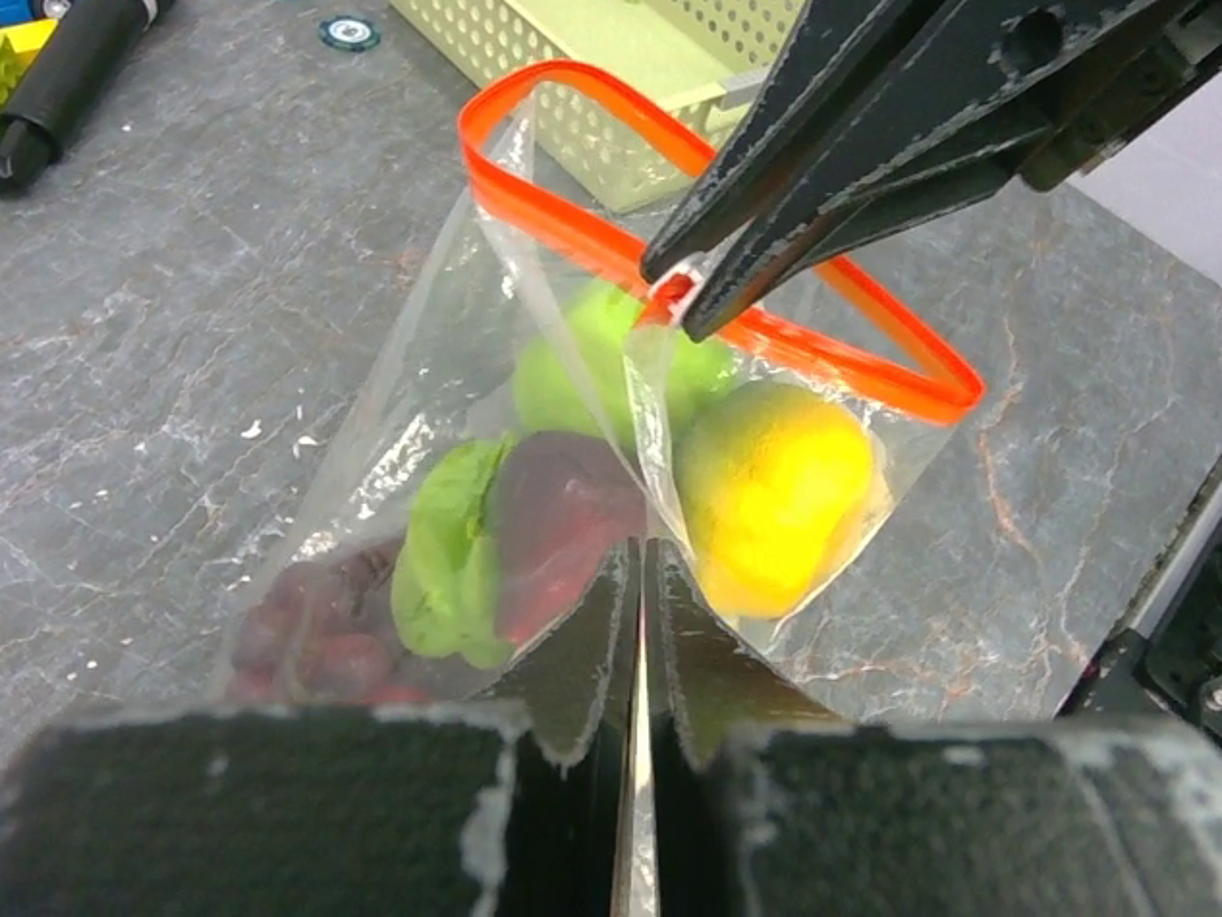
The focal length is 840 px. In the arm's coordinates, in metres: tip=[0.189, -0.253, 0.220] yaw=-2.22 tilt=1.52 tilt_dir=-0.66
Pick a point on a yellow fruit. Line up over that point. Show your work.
Yellow fruit: at (775, 452)
Going straight down, the gripper lands at: (540, 831)
Offset right in the image ~ 0.040 m
Offset up in the image ~ 0.052 m
Image right, in the arm's axes = (cos(yaw), sin(yaw)) = (cos(-2.22), sin(-2.22)) = (-0.605, -0.797)
Image up, in the arm's axes = (-sin(yaw), cos(yaw)) = (0.797, -0.605)
Move = offset right * image right + offset up * image up = 0.040 * (-0.605, -0.797) + 0.052 * (0.797, -0.605) = (0.017, -0.063) m
Goal = tip + move = (0.189, -0.253) + (0.017, -0.063) = (0.206, -0.316) m
Length of the move = sqrt(0.017**2 + (-0.063)**2) = 0.065 m
Lined up already (within 0.02 m)? 0.065 >= 0.02, so no
